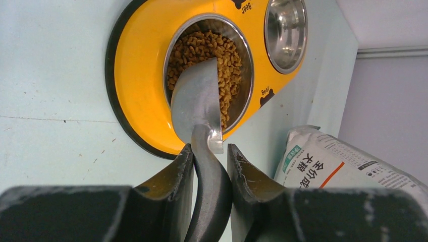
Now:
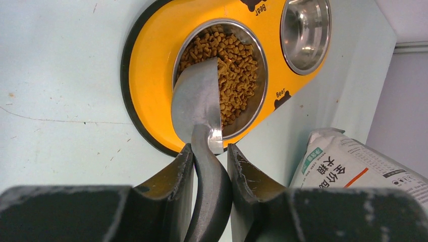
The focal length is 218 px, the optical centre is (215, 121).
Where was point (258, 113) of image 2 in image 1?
[245, 110]
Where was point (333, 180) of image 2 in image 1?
[313, 177]
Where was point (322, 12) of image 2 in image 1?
[299, 15]
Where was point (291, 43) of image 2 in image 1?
[272, 43]
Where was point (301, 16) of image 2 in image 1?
[280, 18]
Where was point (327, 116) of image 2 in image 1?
[303, 115]
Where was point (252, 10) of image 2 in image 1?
[239, 7]
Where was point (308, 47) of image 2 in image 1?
[288, 47]
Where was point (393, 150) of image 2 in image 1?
[359, 146]
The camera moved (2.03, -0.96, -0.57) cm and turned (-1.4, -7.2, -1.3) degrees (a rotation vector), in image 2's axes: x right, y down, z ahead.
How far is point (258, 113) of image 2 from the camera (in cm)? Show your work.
In image 1: (245, 110)
Lens distortion: small
Corrected for the turn = (245, 110) rotated by (1.4, 7.2, 1.3) degrees = (274, 105)
Parallax in x = 274 − 258 = 16 px
Pixels from centre = 274 − 215 = 59 px
Depth = (focal length × move right − pixels from centre × move ahead) / parallax = (218 × 2.03 − 59 × (-0.57)) / 16 = (442.54 − (-33.63)) / 16 = 476.17 / 16 = 29.8 cm
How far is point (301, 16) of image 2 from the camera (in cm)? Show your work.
In image 1: (280, 18)
Lens distortion: small
Corrected for the turn = (280, 18) rotated by (1.4, 7.2, 1.3) degrees = (315, 8)
Parallax in x = 315 − 301 = 14 px
Pixels from centre = 315 − 215 = 100 px
Depth = (focal length × move right − pixels from centre × move ahead) / parallax = (218 × 2.03 − 100 × (-0.57)) / 14 = (442.54 − (-57)) / 14 = 499.54 / 14 = 35.7 cm
